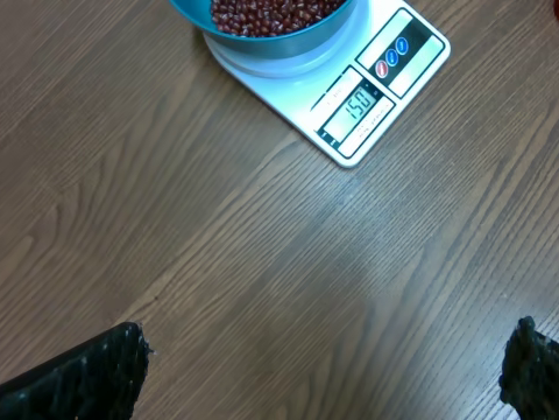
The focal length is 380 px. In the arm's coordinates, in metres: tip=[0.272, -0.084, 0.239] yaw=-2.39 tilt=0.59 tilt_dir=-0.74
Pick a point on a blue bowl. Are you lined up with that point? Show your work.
Blue bowl: pixel (287, 46)
Spot straight below the gripper: (344, 283)
Gap right in the picture ≈ -0.043 m
Gap up in the picture ≈ 0.178 m
Picture right, in the arm's axes = (cos(yaw), sin(yaw)) = (cos(-2.39), sin(-2.39)) = (-0.731, -0.683)
Picture up, in the arm's axes = (-sin(yaw), cos(yaw)) = (0.683, -0.731)
Move = gap right · picture right + gap up · picture up = -0.043 · (-0.731, -0.683) + 0.178 · (0.683, -0.731) = (0.153, -0.101) m
Target = tip + move = (0.272, -0.084) + (0.153, -0.101) = (0.425, -0.185) m
Length of the move = √(0.153² + (-0.101)²) = 0.183 m
Lined up (within 0.02 m)? 0.183 ≥ 0.02, so no
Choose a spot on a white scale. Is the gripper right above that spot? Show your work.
White scale: pixel (341, 89)
Spot straight below the gripper: (344, 283)
Gap right in the picture ≈ -0.003 m
Gap up in the picture ≈ 0.173 m
Picture right, in the arm's axes = (cos(yaw), sin(yaw)) = (cos(-2.39), sin(-2.39)) = (-0.731, -0.683)
Picture up, in the arm's axes = (-sin(yaw), cos(yaw)) = (0.683, -0.731)
Move = gap right · picture right + gap up · picture up = -0.003 · (-0.731, -0.683) + 0.173 · (0.683, -0.731) = (0.120, -0.124) m
Target = tip + move = (0.272, -0.084) + (0.120, -0.124) = (0.392, -0.208) m
Length of the move = √(0.120² + (-0.124)²) = 0.173 m
Lined up (within 0.02 m)? 0.173 ≥ 0.02, so no
